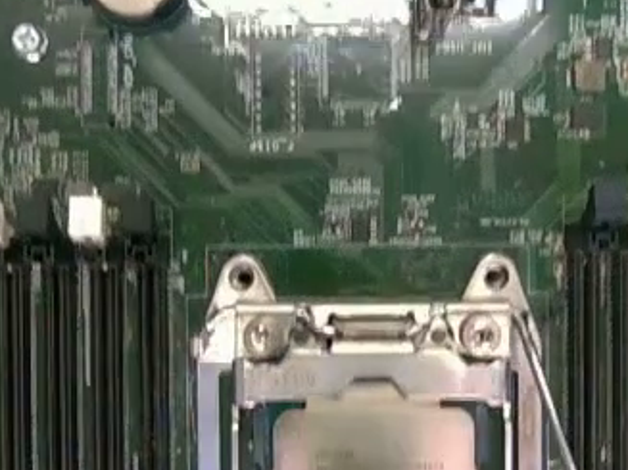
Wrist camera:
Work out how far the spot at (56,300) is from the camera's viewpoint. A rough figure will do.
0.17 metres

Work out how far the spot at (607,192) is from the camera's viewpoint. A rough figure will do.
0.15 metres

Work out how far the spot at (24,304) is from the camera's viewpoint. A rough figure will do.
0.17 metres

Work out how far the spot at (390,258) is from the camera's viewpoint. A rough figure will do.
0.17 metres

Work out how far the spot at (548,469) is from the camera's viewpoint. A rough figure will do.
0.17 metres

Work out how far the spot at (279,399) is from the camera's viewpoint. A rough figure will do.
0.16 metres

